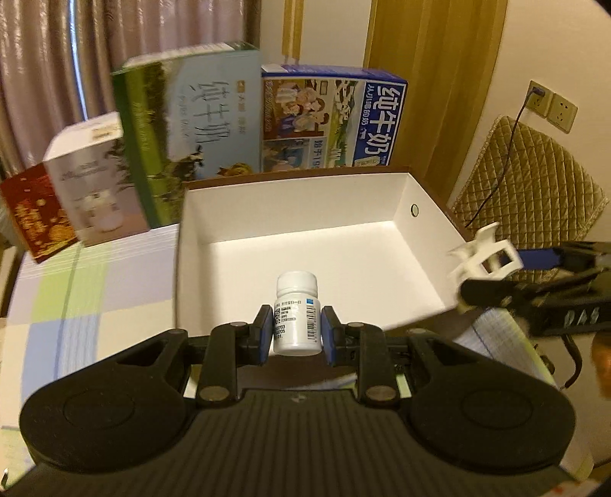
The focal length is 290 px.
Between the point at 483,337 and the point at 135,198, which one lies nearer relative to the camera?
the point at 483,337

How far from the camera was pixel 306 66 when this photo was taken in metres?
0.44

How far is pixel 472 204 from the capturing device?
0.80 m

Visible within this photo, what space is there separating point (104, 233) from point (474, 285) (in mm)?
506

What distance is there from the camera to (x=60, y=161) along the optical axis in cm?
28.8

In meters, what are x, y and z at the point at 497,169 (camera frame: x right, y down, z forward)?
(0.604, -0.219, 0.683)

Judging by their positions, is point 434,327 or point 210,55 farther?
point 210,55

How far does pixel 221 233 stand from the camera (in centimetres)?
42.5

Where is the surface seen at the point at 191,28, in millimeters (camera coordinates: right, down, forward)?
(-452, -909, 895)

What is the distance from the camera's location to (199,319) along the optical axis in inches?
12.45

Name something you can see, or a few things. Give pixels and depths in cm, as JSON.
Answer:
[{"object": "open white box", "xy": [305, 213], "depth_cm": 43.7}, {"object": "blue milk carton", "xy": [332, 118], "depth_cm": 46.6}, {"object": "white carton", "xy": [96, 176], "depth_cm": 33.3}, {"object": "green milk carton", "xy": [191, 130], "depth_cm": 35.7}, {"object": "white pill bottle", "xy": [296, 314], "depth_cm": 13.3}]

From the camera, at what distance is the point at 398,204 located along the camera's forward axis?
468 mm

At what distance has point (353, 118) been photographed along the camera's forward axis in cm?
47.5

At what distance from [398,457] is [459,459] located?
0.01 meters

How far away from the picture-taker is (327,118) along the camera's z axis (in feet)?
1.52

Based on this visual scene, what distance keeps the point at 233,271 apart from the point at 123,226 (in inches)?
8.34

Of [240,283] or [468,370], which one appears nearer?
[468,370]

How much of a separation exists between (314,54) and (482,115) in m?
0.58
